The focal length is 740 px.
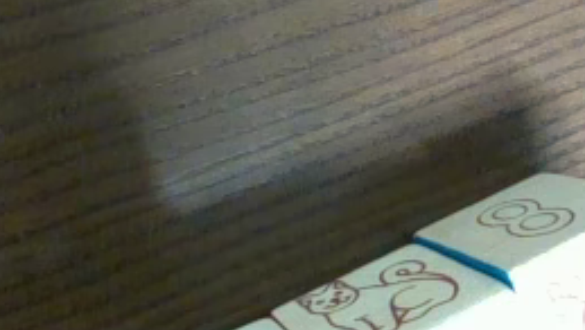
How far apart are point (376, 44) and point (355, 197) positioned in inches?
1.09

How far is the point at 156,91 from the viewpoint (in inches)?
4.68

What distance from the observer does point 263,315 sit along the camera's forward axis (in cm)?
13.0

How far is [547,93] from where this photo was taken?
14.6 centimetres

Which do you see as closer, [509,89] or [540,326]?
[540,326]

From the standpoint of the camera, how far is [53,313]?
0.117m

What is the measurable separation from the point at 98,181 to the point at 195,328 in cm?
3.1

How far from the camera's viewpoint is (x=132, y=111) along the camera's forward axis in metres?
0.118

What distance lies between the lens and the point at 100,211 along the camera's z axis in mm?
118

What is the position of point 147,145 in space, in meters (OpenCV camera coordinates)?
(-0.024, -0.003, 0.120)

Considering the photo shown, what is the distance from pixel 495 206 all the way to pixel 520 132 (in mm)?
18

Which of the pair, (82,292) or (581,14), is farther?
(581,14)

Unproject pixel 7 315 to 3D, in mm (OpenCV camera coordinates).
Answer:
(-46, 24, 115)

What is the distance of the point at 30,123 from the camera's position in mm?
112

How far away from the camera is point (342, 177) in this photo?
13.3cm

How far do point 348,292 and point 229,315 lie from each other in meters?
0.021

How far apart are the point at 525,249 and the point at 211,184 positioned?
51mm

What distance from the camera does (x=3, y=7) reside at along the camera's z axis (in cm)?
10.9

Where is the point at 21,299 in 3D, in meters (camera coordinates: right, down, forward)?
(-0.044, 0.022, 0.115)

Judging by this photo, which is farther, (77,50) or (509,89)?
(509,89)
